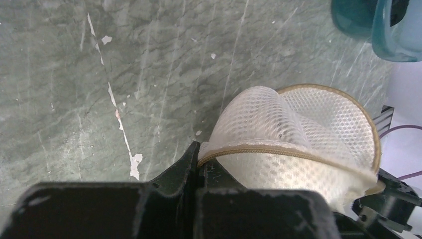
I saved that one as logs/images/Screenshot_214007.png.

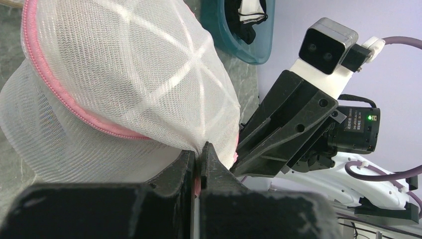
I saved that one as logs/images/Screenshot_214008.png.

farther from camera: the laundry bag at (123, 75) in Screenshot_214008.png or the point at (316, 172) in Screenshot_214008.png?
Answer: The point at (316, 172) in Screenshot_214008.png is further away.
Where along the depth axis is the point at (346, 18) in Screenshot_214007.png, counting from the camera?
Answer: It's about 0.336 meters away.
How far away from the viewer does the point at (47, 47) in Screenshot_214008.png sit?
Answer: 0.091 meters from the camera.
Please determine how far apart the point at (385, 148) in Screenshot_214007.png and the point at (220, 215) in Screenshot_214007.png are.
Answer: About 0.777 meters, straight-line.
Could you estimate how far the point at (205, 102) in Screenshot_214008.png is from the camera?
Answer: The depth is 0.134 meters.
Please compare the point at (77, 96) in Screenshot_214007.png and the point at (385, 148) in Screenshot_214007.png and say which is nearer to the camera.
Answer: The point at (77, 96) in Screenshot_214007.png, I think.
